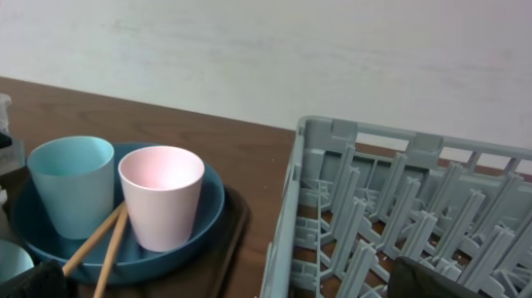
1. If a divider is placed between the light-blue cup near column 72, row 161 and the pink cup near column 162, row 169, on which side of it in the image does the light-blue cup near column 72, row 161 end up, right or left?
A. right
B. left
B
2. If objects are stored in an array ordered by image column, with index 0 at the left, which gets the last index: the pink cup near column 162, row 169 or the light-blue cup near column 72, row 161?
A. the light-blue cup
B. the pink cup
B
